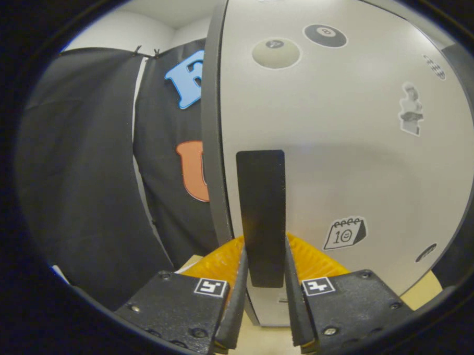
How wide must the gripper open to fit around the dark vertical handle near x=261, y=163?
0.030 m
Estimate how far from the lens the dark vertical handle near x=261, y=163 is.
0.107 m
